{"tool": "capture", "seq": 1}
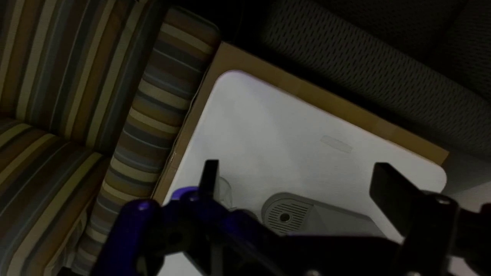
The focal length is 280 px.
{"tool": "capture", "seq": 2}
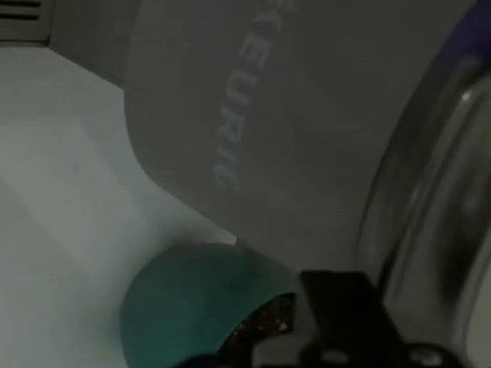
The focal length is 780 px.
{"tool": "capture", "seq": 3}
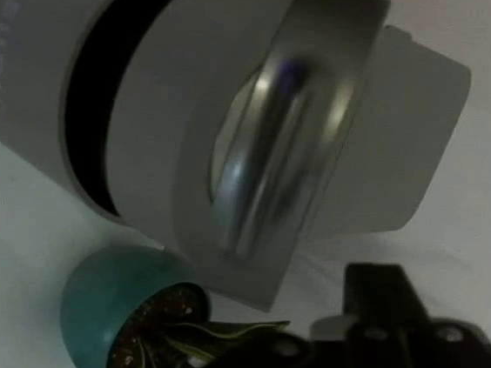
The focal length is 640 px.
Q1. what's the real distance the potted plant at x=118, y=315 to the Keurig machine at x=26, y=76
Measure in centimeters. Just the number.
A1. 37.1

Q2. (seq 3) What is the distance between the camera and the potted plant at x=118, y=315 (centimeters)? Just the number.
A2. 57.6

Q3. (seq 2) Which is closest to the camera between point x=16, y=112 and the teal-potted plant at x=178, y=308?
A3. point x=16, y=112

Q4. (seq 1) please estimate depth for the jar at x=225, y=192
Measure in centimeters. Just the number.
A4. 63.9

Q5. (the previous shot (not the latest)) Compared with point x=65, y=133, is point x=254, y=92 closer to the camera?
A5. yes

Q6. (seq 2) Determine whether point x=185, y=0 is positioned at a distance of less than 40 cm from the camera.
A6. yes

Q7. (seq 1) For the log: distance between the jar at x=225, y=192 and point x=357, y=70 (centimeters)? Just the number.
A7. 41.0

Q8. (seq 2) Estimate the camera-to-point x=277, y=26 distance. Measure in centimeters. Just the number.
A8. 20.1

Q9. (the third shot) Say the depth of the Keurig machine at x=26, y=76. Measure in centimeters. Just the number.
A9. 24.3

